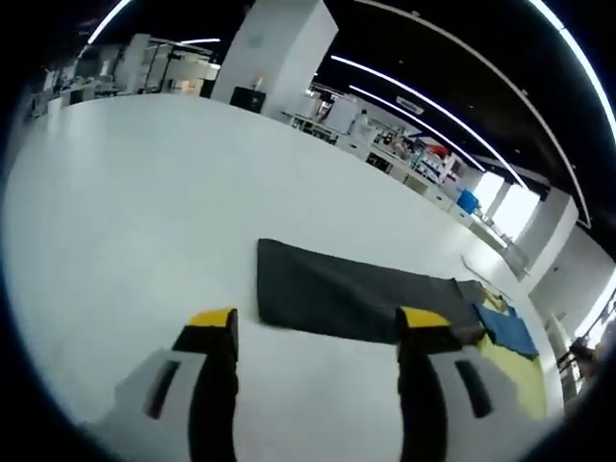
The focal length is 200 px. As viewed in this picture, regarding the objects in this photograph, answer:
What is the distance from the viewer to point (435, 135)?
5296 millimetres

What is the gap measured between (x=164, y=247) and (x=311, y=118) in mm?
2439

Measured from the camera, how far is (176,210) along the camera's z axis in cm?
17.0

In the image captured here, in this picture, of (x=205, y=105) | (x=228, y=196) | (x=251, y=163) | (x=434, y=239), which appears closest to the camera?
(x=228, y=196)

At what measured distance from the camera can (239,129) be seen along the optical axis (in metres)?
0.54

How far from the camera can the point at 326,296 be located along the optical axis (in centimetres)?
16.6

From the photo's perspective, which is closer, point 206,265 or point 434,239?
point 206,265

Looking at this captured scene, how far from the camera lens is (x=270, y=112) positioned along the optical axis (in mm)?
2221

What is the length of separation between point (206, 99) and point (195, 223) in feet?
4.08

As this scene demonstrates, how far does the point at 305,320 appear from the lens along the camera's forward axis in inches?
5.44

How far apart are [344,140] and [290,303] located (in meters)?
2.27

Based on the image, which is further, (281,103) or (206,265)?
(281,103)

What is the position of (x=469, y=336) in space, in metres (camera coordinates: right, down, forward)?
(0.204, 0.147, 0.180)

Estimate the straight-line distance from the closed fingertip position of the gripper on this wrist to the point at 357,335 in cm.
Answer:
5.5

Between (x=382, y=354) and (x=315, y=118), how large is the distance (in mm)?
2525

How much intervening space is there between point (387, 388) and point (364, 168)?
76.8cm

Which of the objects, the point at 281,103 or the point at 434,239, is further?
the point at 281,103

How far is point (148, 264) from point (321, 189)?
317mm

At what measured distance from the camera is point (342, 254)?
9.04 inches

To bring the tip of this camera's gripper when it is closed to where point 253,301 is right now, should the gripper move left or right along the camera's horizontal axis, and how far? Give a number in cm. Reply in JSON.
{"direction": "left", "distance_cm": 4.2}

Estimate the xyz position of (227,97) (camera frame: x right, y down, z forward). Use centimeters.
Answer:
(-115.8, -168.9, 209.5)

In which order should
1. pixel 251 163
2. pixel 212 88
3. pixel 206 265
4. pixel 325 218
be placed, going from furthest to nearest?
pixel 212 88, pixel 251 163, pixel 325 218, pixel 206 265

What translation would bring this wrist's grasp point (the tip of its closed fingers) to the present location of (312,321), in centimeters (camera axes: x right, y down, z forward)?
(0.0, 2.1, 1.5)

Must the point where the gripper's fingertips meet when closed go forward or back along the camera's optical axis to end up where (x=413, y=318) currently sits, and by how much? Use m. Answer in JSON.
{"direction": "back", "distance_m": 0.040}

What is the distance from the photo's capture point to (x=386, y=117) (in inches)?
226.20

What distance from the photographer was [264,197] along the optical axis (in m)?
0.26

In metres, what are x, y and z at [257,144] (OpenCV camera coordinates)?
(-0.145, -0.202, 0.463)
